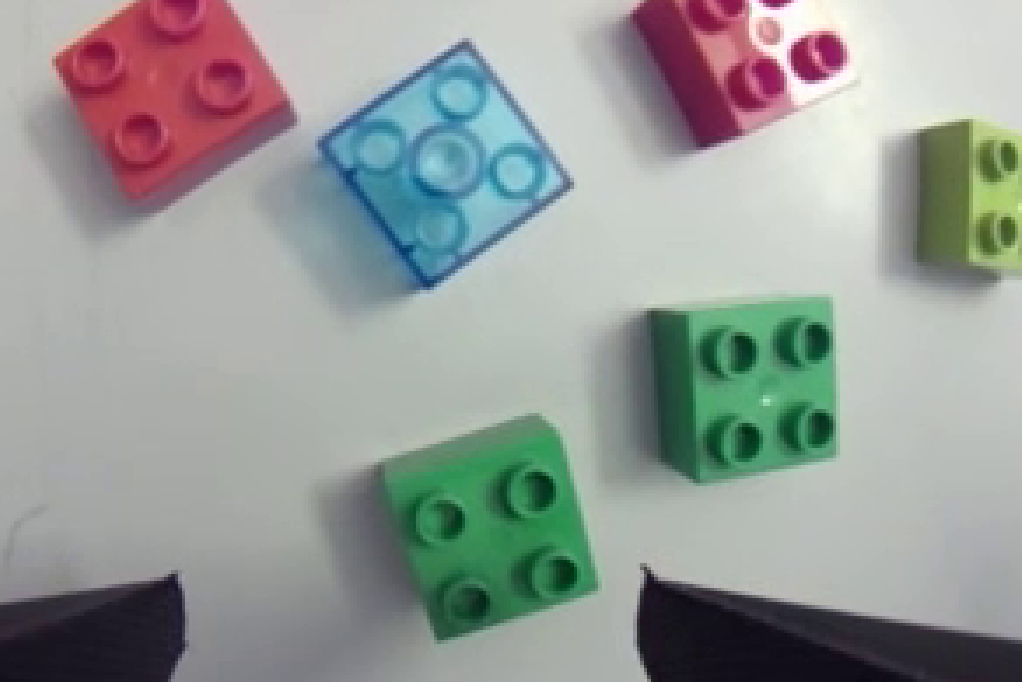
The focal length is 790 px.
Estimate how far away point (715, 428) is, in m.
0.134
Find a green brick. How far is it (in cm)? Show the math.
Pixel: (495, 526)
Endpoints: (407, 552), (574, 499)
Span in pixels = √((574 - 407)² + (552 - 499)²) = 175 px
Actual span ≈ 3.0 cm
Depth = focal length × actual span / span in pixels = 790 × 3.0 / 175 = 13.5 cm
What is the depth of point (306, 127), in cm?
14.3
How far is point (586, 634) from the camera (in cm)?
16.1
